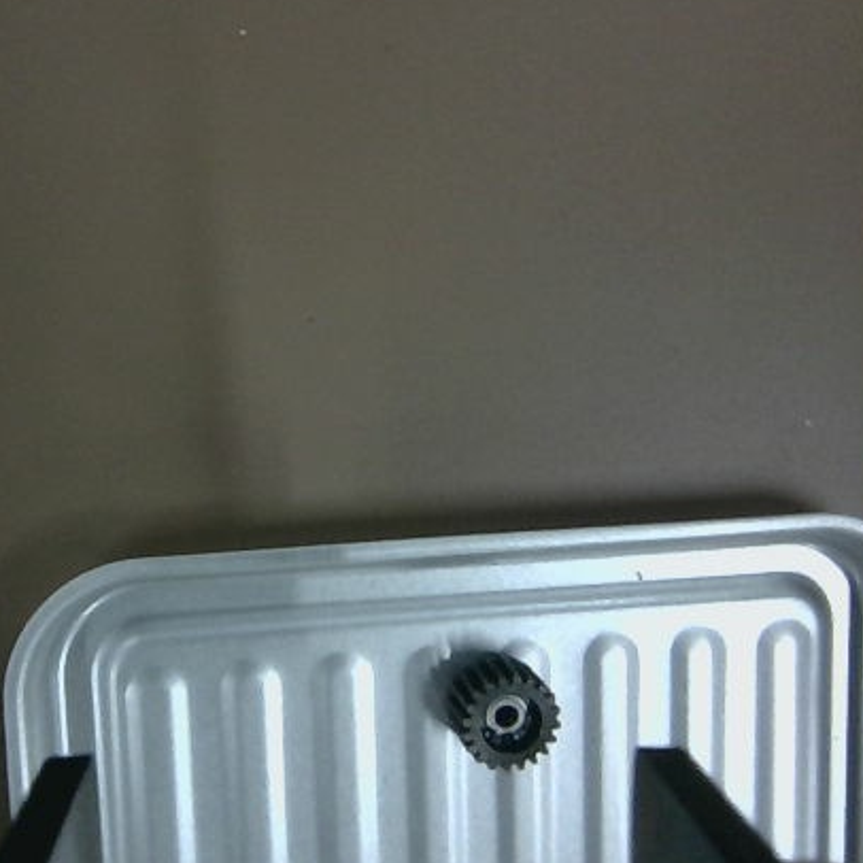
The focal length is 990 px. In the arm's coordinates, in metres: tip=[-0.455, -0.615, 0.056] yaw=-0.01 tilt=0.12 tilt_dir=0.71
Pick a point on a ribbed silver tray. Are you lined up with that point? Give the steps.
Ribbed silver tray: at (243, 725)
Spot straight below the gripper: (319, 685)
Gap right in the picture ≈ -0.017 m
Gap up in the picture ≈ -0.008 m
Picture right, in the arm's axes = (cos(yaw), sin(yaw)) = (cos(-0.01), sin(-0.01)) = (1.000, -0.010)
Picture up, in the arm's axes = (-sin(yaw), cos(yaw)) = (0.010, 1.000)
Move = gap right * picture right + gap up * picture up = -0.017 * (1.000, -0.010) + (-0.008) * (0.010, 1.000) = (-0.017, -0.008) m
Goal = tip + move = (-0.455, -0.615) + (-0.017, -0.008) = (-0.472, -0.623) m
Length of the move = sqrt((-0.017)^2 + (-0.008)^2) = 0.019 m
Lined up (within 0.02 m)? 0.019 < 0.02, so yes
